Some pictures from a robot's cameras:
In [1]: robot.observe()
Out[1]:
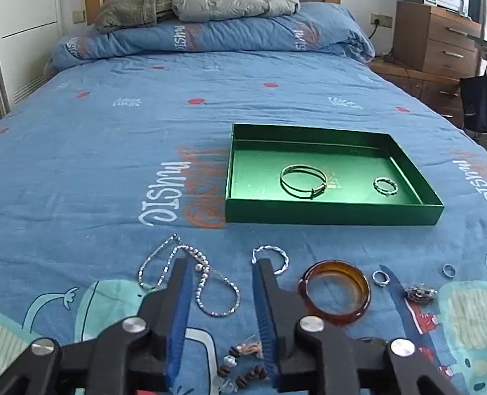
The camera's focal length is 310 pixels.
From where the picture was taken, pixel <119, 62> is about 44 inches away.
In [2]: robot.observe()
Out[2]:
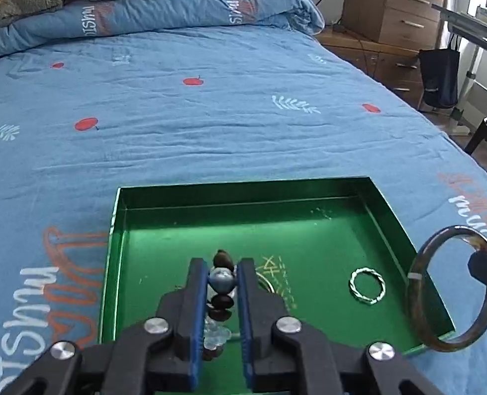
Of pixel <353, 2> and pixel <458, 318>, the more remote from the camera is pixel <353, 2>.
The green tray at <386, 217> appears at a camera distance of 13 inches.
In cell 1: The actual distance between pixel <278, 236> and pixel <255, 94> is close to 20 inches.
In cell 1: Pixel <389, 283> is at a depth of 12 inches.
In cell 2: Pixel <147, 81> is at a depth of 24 inches.
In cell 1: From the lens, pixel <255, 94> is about 30 inches away.
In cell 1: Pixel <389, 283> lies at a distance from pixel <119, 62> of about 50 inches.
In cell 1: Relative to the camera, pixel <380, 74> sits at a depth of 60 inches.
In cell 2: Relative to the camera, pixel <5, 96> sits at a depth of 21 inches.
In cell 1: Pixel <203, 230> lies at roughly 14 inches from the camera.
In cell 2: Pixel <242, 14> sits 40 inches from the camera.
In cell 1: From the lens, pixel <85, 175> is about 18 inches away.
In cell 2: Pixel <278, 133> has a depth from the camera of 19 inches.
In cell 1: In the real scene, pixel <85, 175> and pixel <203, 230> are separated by 9 inches, point to point.
